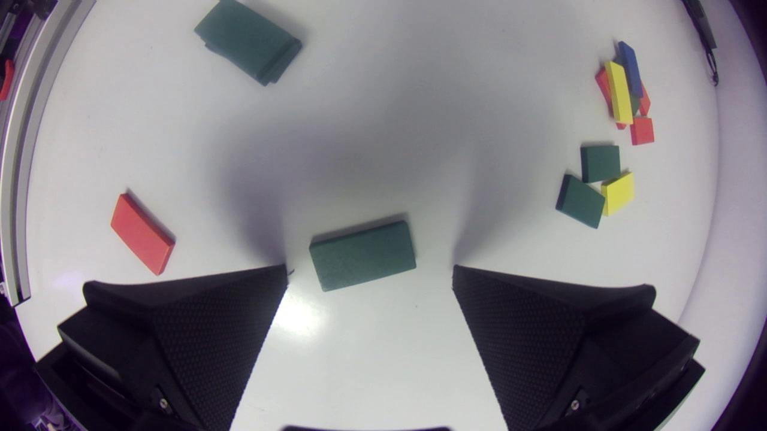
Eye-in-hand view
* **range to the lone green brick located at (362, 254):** 113mm.
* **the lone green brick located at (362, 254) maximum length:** 42mm.
